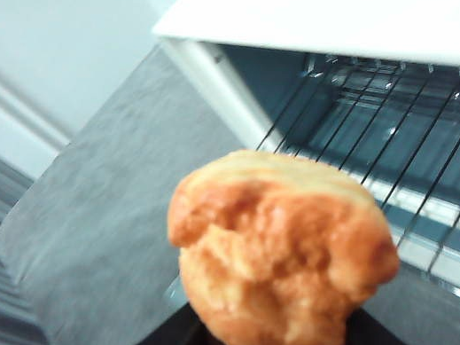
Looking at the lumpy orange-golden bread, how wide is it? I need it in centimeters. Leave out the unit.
4.5
